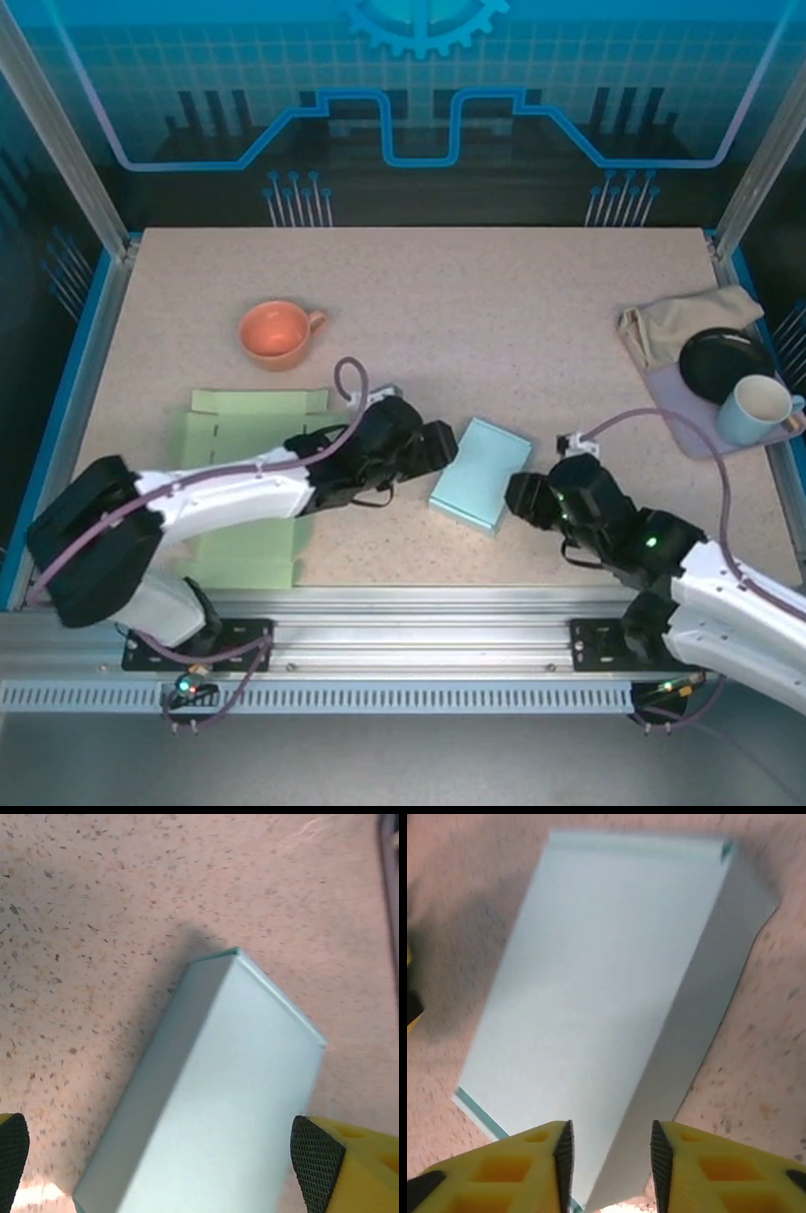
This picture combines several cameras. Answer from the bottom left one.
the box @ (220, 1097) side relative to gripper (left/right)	Right.
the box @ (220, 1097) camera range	16.4 cm.
